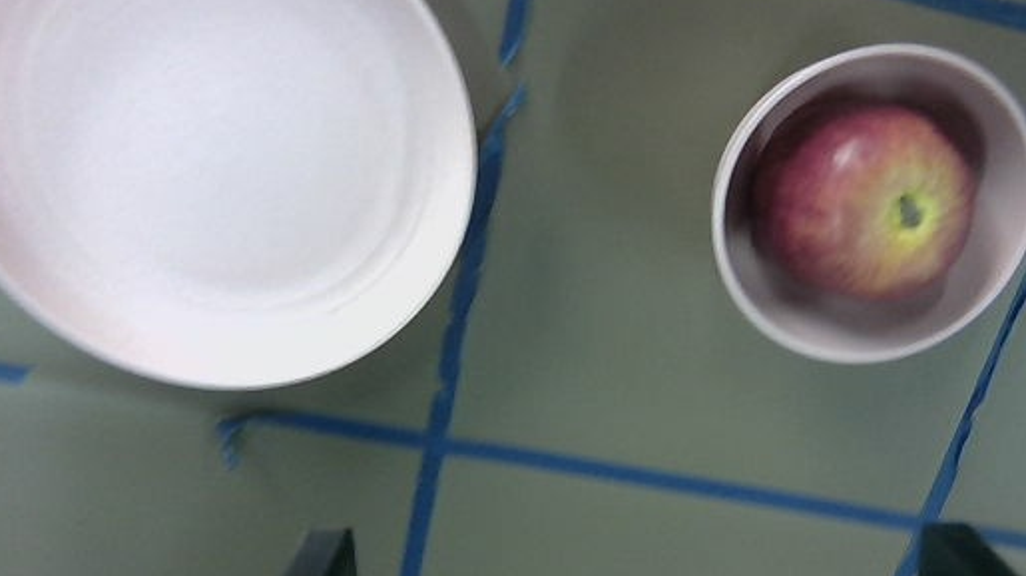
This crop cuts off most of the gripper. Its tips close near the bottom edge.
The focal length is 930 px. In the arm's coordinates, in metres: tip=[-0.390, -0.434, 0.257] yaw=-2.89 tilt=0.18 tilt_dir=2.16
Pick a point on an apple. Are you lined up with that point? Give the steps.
Apple: pixel (865, 188)
Where the gripper would land: (570, 204)
Gap right in the image ≈ 0.100 m
Gap up in the image ≈ 0.018 m
Image right, in the arm's axes = (cos(yaw), sin(yaw)) = (cos(-2.89), sin(-2.89)) = (-0.969, -0.249)
Image up, in the arm's axes = (-sin(yaw), cos(yaw)) = (0.249, -0.969)
Move = gap right × image right + gap up × image up = 0.100 × (-0.969, -0.249) + 0.018 × (0.249, -0.969) = (-0.092, -0.042) m
Target = tip + move = (-0.390, -0.434) + (-0.092, -0.042) = (-0.482, -0.476) m
Distance to move = √((-0.092)² + (-0.042)²) = 0.101 m
Lined up (within 0.02 m)? 0.101 ≥ 0.02, so no
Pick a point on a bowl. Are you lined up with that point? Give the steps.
Bowl: pixel (831, 327)
Where the gripper would land: (570, 204)
Gap right in the image ≈ 0.099 m
Gap up in the image ≈ -0.041 m
Image right, in the arm's axes = (cos(yaw), sin(yaw)) = (cos(-2.89), sin(-2.89)) = (-0.969, -0.249)
Image up, in the arm's axes = (-sin(yaw), cos(yaw)) = (0.249, -0.969)
Move = gap right × image right + gap up × image up = 0.099 × (-0.969, -0.249) + (-0.041) × (0.249, -0.969) = (-0.106, 0.015) m
Target = tip + move = (-0.390, -0.434) + (-0.106, 0.015) = (-0.496, -0.419) m
Distance to move = √((-0.106)² + 0.015²) = 0.107 m
Lined up (within 0.02 m)? 0.107 ≥ 0.02, so no
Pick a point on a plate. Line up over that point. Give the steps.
Plate: pixel (198, 122)
Where the gripper would land: (570, 204)
Gap right in the image ≈ -0.143 m
Gap up in the image ≈ 0.038 m
Image right, in the arm's axes = (cos(yaw), sin(yaw)) = (cos(-2.89), sin(-2.89)) = (-0.969, -0.249)
Image up, in the arm's axes = (-sin(yaw), cos(yaw)) = (0.249, -0.969)
Move = gap right × image right + gap up × image up = -0.143 × (-0.969, -0.249) + 0.038 × (0.249, -0.969) = (0.148, -0.001) m
Target = tip + move = (-0.390, -0.434) + (0.148, -0.001) = (-0.242, -0.435) m
Distance to move = √(0.148² + (-0.001)²) = 0.148 m
Already lined up (within 0.02 m)? 0.148 ≥ 0.02, so no
